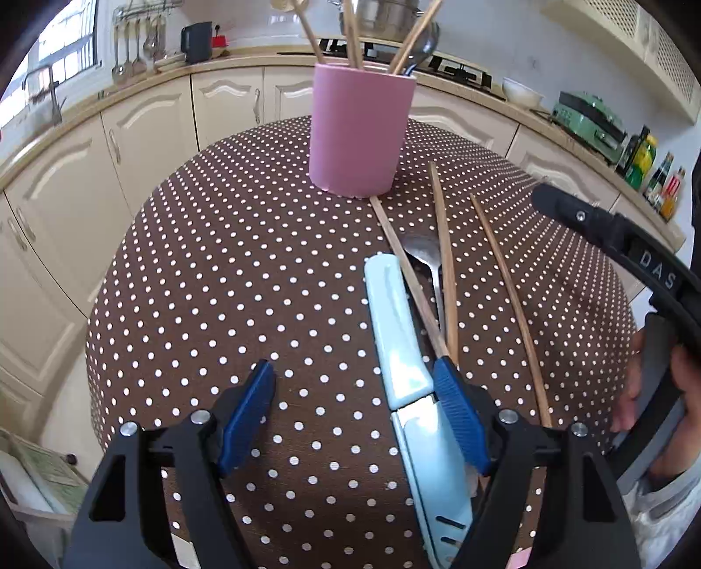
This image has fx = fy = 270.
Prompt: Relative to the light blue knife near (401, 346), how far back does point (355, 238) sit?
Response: Approx. 2.2in

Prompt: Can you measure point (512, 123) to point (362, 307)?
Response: Approx. 28.5in

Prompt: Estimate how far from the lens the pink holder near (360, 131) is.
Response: Approx. 6.7in

